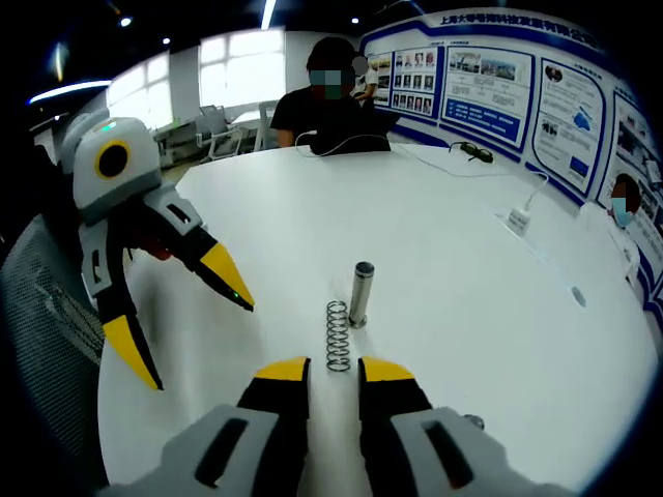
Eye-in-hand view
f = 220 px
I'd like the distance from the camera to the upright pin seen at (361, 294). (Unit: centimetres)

13.4 centimetres

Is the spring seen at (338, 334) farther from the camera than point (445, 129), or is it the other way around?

point (445, 129)

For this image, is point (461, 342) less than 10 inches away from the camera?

yep

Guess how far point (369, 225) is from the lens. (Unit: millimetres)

264 millimetres

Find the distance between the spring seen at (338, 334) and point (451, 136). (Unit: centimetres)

278.2 centimetres

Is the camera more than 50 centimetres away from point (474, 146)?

yep

